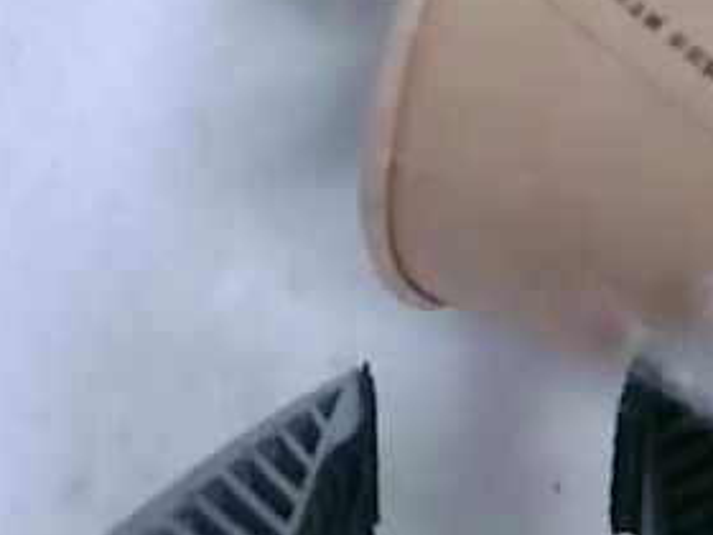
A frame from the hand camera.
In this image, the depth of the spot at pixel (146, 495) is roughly 0.197 meters.
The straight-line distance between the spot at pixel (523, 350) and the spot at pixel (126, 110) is 0.098 meters.
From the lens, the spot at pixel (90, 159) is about 0.228 meters away.
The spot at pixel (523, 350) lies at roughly 0.175 meters from the camera.
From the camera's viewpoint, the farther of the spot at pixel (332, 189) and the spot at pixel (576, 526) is the spot at pixel (332, 189).
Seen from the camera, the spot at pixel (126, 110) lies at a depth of 0.227 meters.
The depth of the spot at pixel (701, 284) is 0.105 meters.
